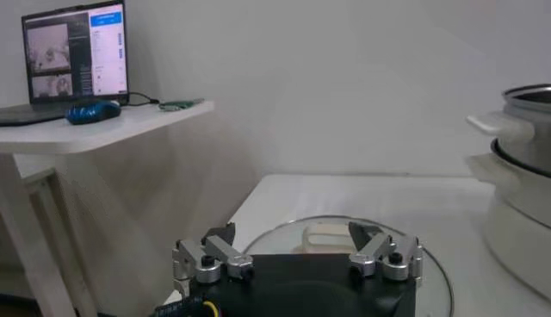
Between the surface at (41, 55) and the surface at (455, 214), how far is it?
111.2 cm
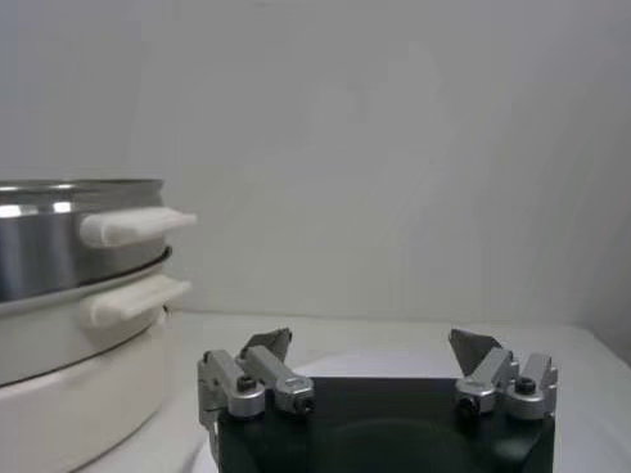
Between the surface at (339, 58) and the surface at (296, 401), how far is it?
54.8 cm
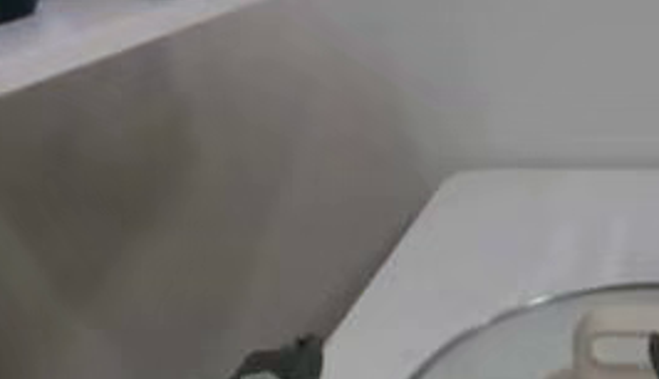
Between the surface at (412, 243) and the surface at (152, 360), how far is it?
52.0 cm
